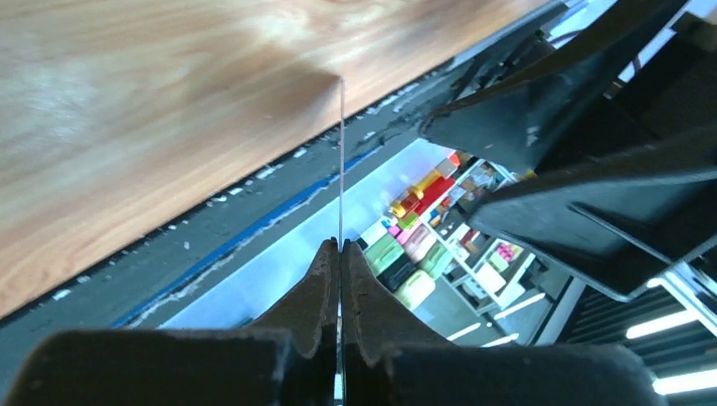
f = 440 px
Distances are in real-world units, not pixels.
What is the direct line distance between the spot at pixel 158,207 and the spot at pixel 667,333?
174.4 in
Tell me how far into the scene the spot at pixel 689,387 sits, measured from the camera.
119.1 in
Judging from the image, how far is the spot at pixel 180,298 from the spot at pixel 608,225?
8.3 in
